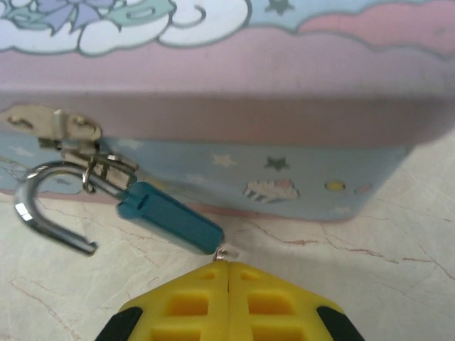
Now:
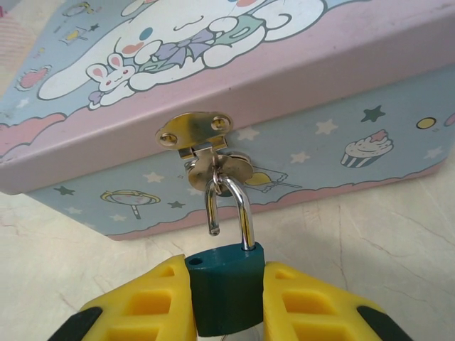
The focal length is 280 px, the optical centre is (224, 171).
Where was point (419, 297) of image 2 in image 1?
[382, 217]
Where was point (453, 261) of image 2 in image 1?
[401, 181]
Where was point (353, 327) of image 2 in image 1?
on the gripper
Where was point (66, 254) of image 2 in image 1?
out of view
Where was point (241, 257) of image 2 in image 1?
moved
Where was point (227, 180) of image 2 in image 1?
moved
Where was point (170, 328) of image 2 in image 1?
on the gripper
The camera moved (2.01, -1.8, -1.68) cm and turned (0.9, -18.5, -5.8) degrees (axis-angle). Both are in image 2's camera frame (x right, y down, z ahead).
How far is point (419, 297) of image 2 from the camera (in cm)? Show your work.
Same point in image 1: (382, 217)
Lens distortion: small
Without the rotation = (382, 217) rotated by (-0.9, 18.5, 5.8) degrees = (527, 262)
Parallax in x = 527 - 419 = 108 px
Pixels from centre = 527 - 224 = 303 px
Depth = (focal length * move right - pixels from centre * move ahead) / parallax = (280 * 2.01 - 303 * (-1.68)) / 108 = (562.8 - (-509.04)) / 108 = 1071.84 / 108 = 9.9 cm
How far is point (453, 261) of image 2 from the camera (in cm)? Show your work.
Same point in image 1: (401, 181)
Lens distortion: small
Without the rotation = (401, 181) rotated by (-0.9, 18.5, 5.8) degrees = (564, 219)
Parallax in x = 564 - 453 = 111 px
Pixels from centre = 564 - 224 = 340 px
Depth = (focal length * move right - pixels from centre * move ahead) / parallax = (280 * 2.01 - 340 * (-1.68)) / 111 = (562.8 - (-571.2)) / 111 = 1134 / 111 = 10.2 cm
